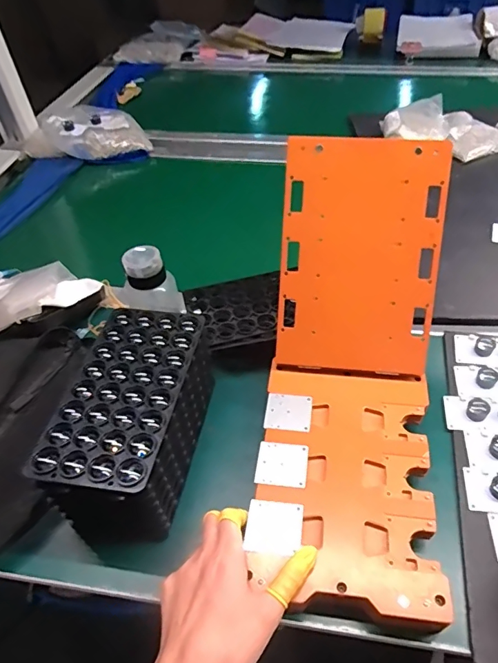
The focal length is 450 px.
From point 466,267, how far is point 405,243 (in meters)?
0.23

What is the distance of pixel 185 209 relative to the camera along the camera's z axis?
1.05 meters

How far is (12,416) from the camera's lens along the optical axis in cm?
48.5

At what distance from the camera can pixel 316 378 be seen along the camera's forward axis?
0.49 m

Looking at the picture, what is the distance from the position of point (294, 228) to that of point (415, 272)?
0.13m

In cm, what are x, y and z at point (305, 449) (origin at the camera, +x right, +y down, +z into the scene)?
(5.6, 11.6, 43.2)

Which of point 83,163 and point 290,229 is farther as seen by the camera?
point 83,163

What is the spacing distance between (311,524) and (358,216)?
301mm

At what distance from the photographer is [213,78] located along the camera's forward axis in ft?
4.27

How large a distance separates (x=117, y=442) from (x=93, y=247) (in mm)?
779

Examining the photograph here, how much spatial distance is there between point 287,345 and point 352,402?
0.304 ft

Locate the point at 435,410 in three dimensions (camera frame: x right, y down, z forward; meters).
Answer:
(0.206, 0.088, 0.483)

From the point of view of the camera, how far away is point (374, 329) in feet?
1.55

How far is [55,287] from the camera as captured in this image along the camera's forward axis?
24.21 inches

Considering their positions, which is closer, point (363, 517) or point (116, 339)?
point (363, 517)

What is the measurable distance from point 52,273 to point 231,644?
1.650ft

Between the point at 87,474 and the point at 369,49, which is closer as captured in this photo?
the point at 87,474

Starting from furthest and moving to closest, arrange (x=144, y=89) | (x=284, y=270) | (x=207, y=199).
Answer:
(x=144, y=89)
(x=207, y=199)
(x=284, y=270)

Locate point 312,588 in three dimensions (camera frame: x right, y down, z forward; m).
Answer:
(0.050, 0.205, 0.344)

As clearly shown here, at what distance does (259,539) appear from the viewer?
376mm

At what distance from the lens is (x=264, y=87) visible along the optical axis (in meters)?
1.41

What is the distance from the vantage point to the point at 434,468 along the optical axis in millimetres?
436

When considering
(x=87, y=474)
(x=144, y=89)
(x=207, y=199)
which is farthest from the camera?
(x=144, y=89)
